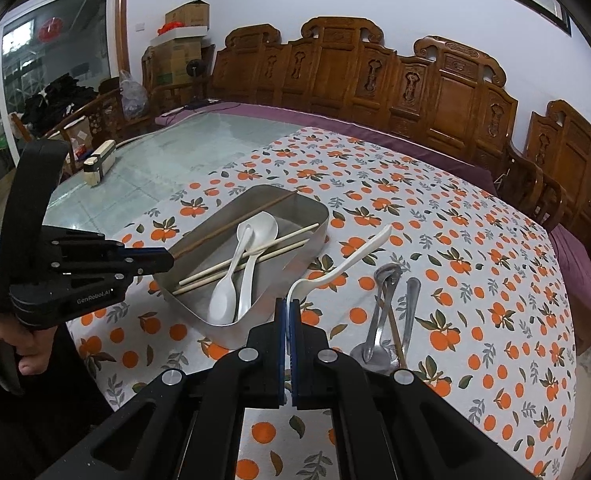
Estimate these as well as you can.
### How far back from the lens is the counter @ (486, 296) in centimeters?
around 27.5 centimetres

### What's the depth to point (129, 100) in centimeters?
around 131.8 centimetres

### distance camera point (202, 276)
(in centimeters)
around 28.1 centimetres

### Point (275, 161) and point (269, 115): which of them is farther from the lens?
point (269, 115)

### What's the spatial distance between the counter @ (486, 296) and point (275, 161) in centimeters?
around 49.4 centimetres

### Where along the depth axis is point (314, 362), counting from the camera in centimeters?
around 7.8 centimetres

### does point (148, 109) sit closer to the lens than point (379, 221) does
no

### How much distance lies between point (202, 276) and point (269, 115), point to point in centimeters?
around 121.6 centimetres

